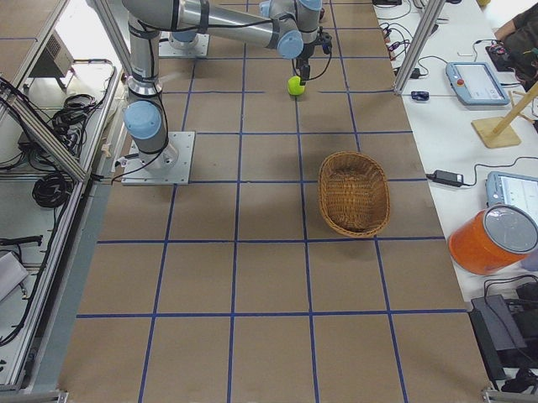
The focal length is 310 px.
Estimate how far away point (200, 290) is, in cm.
98.1
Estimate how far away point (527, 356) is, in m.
0.891
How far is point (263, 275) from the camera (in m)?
1.002
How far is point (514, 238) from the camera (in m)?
0.920
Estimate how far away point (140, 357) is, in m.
0.890
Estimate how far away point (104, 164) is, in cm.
221.0
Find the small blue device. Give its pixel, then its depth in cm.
(417, 95), 149.2 cm
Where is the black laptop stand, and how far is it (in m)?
(505, 331), 0.902 m
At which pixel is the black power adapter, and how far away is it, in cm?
(451, 179), 125.3 cm
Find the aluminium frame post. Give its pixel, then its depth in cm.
(429, 17), 110.3 cm
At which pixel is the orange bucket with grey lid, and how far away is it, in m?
(490, 239), 0.925 m
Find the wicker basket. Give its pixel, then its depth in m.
(354, 193), 1.128 m
